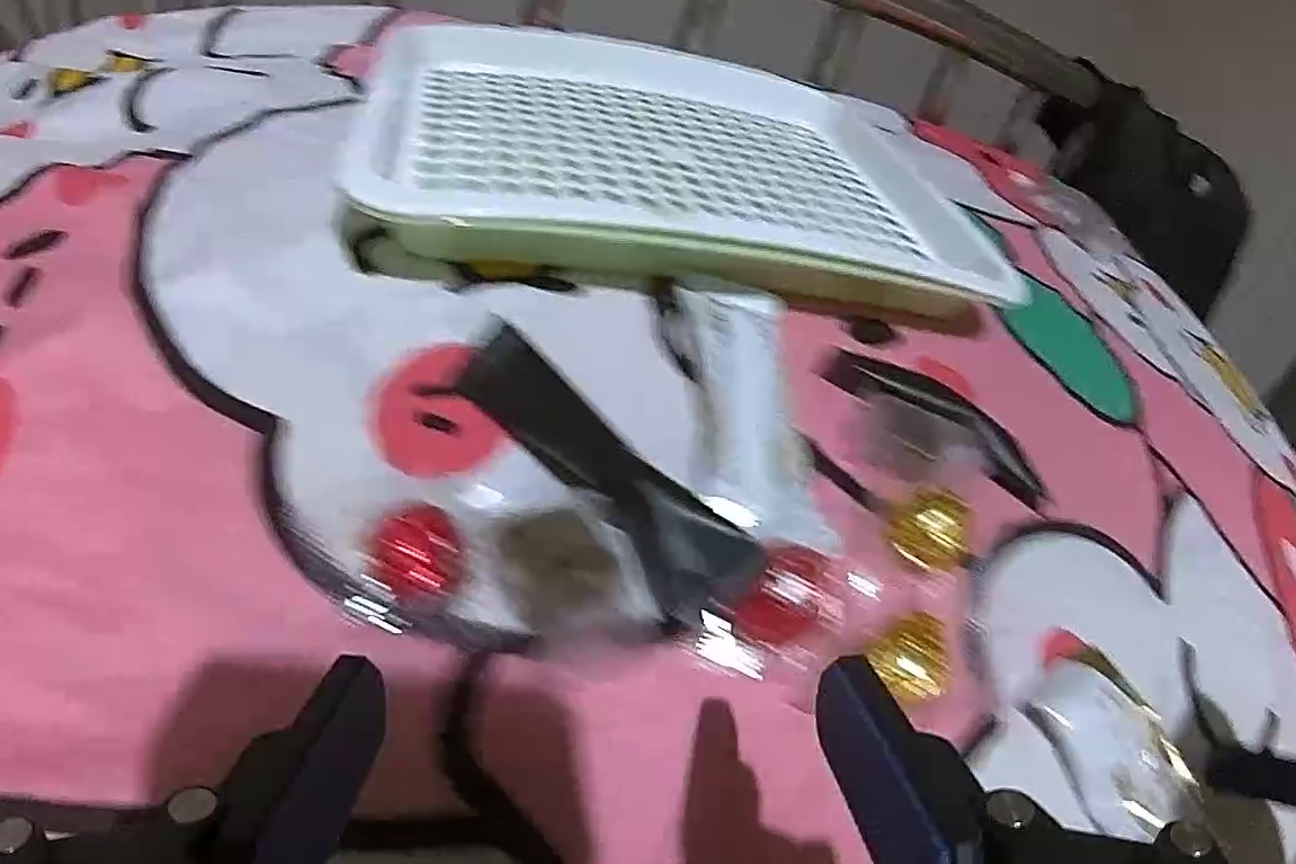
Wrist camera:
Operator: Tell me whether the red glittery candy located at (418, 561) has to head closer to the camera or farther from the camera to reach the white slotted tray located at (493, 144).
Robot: farther
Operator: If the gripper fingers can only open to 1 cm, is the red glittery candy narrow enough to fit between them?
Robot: no
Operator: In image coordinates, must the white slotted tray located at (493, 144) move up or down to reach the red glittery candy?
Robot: down
